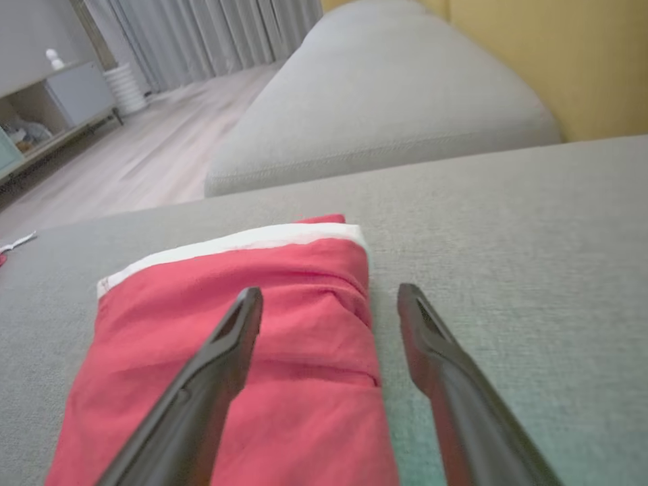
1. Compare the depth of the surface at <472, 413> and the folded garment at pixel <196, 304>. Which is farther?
the folded garment at pixel <196, 304>
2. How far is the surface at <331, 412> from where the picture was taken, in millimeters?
114mm
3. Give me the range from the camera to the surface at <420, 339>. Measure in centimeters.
8.3cm
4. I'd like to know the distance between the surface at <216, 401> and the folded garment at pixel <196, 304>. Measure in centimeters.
9.1cm
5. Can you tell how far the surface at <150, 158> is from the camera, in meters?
1.889m
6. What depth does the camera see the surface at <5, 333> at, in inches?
10.2in
